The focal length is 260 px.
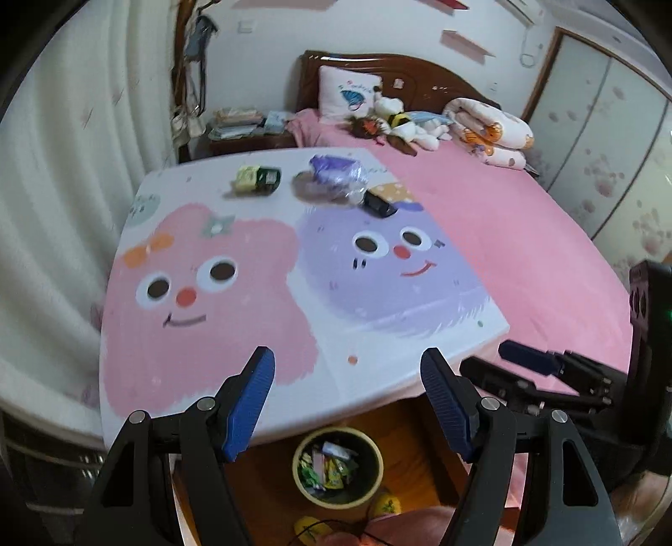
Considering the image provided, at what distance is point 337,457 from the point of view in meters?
0.66

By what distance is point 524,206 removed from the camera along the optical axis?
45.97 inches

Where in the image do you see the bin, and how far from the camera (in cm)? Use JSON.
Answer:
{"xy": [338, 500], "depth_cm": 57.0}

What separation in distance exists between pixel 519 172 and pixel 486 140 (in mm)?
488

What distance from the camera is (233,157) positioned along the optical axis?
61.0 cm

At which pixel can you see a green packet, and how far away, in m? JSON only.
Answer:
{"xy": [257, 177], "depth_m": 0.480}

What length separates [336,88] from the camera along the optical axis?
1.11 m

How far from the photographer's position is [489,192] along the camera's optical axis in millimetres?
1128

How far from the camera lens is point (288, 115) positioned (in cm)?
120.6

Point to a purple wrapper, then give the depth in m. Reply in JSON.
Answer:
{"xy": [336, 170], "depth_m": 0.504}

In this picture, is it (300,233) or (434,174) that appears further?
(434,174)

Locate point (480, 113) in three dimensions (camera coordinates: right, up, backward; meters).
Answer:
(0.904, 1.174, -1.310)

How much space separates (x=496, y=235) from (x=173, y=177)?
1.10 metres

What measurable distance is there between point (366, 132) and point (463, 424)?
52.49 inches

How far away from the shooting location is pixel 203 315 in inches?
13.40

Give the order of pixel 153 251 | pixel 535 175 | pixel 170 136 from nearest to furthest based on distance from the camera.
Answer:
1. pixel 153 251
2. pixel 170 136
3. pixel 535 175

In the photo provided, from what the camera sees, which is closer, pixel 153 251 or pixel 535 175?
pixel 153 251

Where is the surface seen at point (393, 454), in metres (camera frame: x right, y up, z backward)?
(0.175, -0.640, -0.831)

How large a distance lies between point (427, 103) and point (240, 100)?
125.4 centimetres

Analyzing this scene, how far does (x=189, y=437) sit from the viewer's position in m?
0.06
